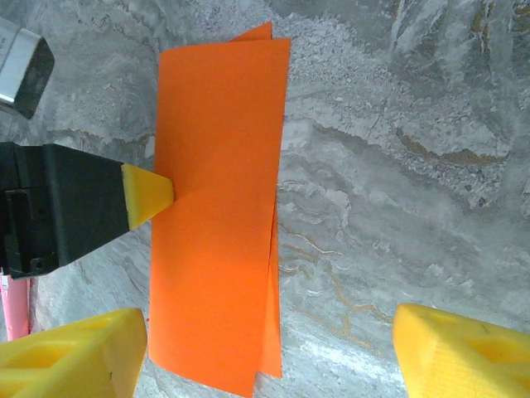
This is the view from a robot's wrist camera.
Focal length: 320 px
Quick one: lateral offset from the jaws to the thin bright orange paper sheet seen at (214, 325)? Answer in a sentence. The left/right gap between the gripper fingers and the thin bright orange paper sheet seen at (214, 325) measures 3.3 centimetres to the left.
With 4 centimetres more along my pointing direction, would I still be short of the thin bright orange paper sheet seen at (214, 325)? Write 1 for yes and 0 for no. 1
